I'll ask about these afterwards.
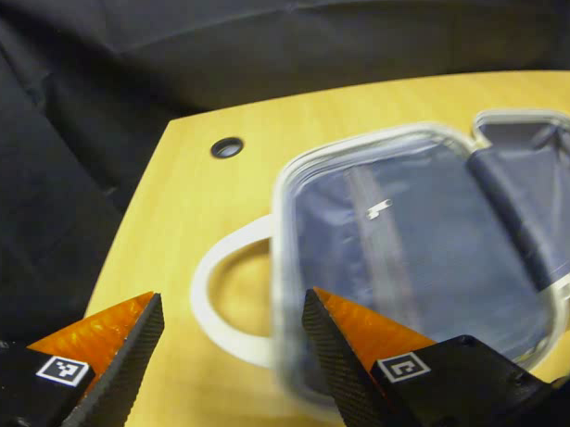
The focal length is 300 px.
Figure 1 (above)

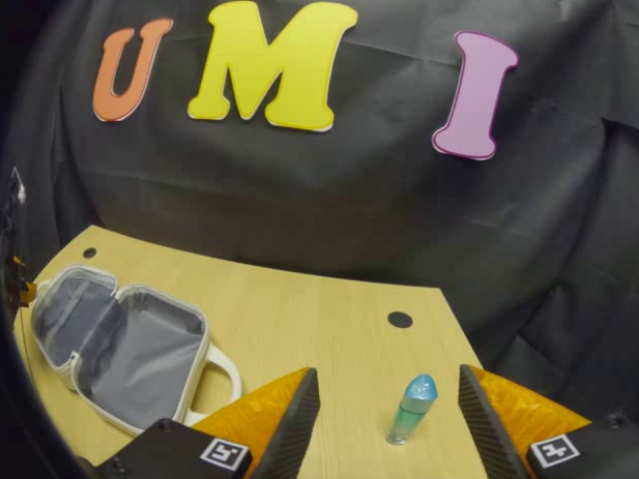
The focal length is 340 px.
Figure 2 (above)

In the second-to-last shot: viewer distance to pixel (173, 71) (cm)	43.8
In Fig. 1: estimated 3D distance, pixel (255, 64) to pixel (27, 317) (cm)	77.4
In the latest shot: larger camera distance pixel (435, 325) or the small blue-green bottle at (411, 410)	pixel (435, 325)
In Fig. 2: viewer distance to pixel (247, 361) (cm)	50.5
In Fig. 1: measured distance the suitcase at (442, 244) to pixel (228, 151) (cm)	32.0
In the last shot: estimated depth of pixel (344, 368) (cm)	52.3
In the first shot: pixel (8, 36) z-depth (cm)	26.3
